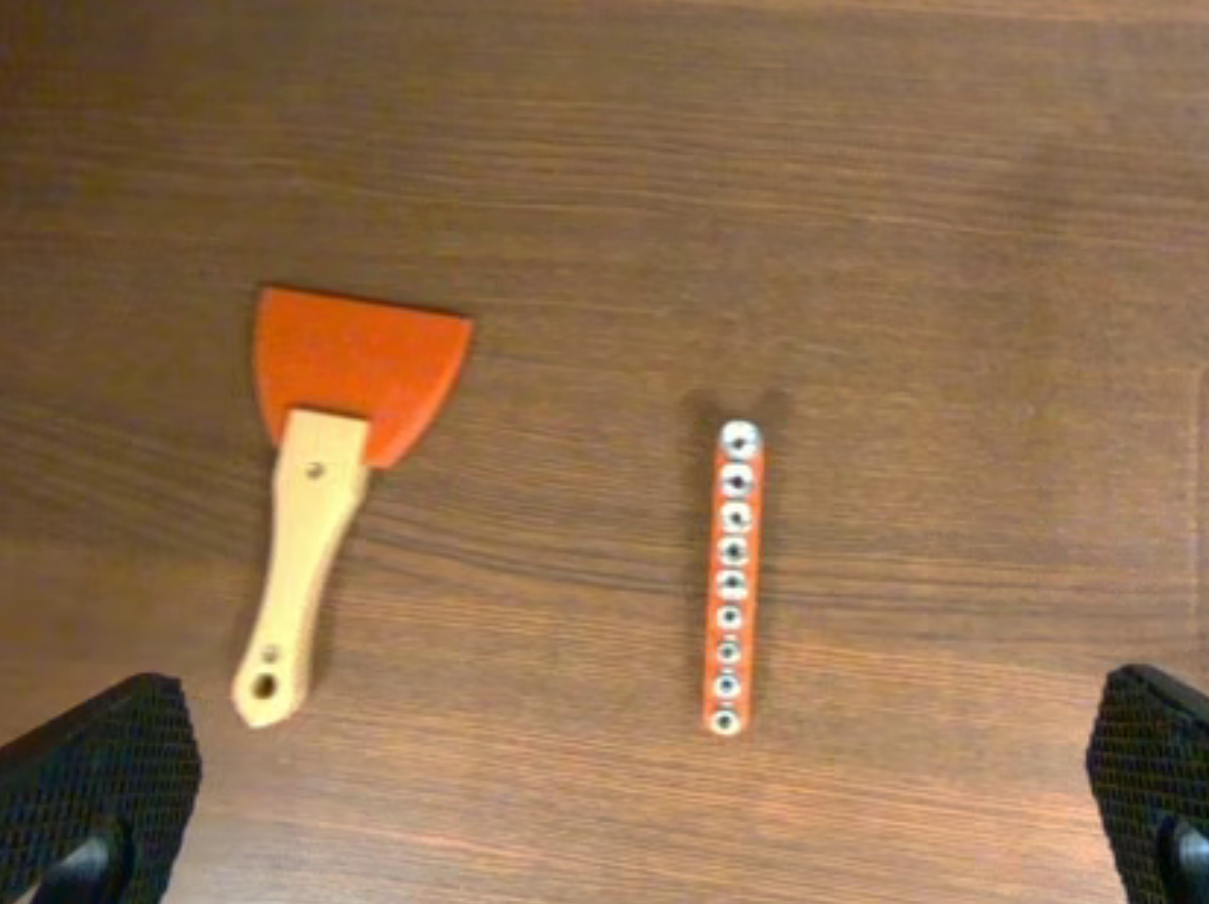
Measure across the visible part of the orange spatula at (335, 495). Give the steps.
Physical size ≈ 16.9 cm
Endpoints: (302, 699), (367, 303)
Size in pixels = sqrt((367 - 302)^2 + (699 - 303)^2) = 401 px
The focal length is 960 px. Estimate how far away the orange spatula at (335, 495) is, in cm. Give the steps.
Depth = focal length * physical size / size in pixels = 960 * 16.9 / 401 = 40.5 cm
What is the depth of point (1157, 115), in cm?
40.6
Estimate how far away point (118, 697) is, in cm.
8.5
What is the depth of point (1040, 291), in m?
0.396
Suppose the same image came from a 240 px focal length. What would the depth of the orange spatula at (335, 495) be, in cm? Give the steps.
Depth = focal length * physical size / size in pixels = 240 * 16.9 / 401 = 10.1 cm
